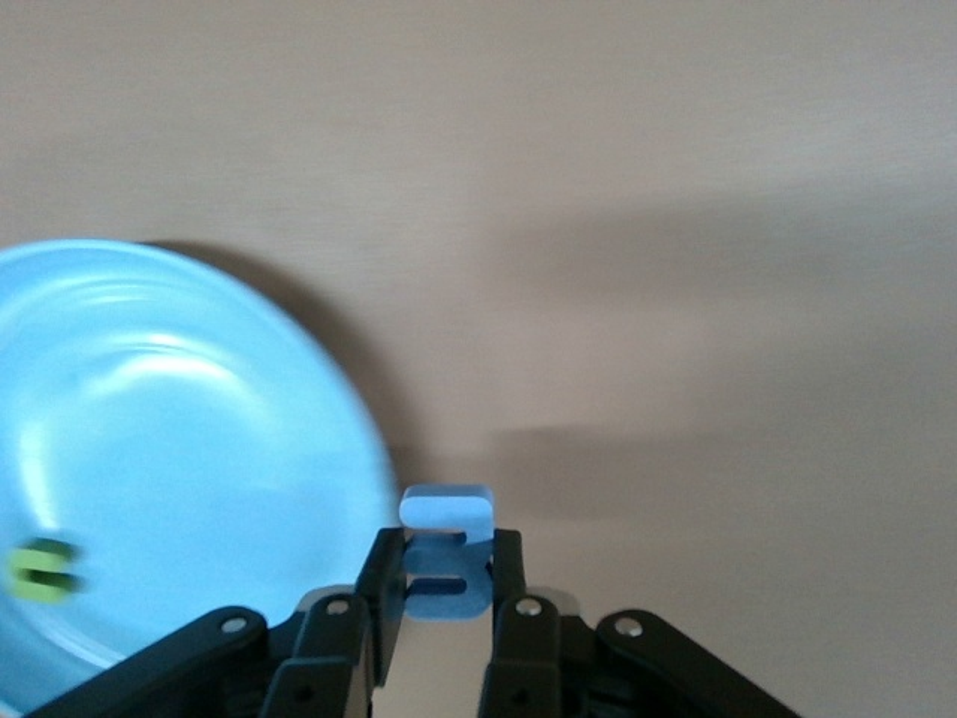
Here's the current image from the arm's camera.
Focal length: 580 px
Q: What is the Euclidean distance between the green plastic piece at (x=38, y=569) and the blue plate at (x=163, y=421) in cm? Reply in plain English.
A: Measured in 3D, the distance from the green plastic piece at (x=38, y=569) to the blue plate at (x=163, y=421) is 8.4 cm.
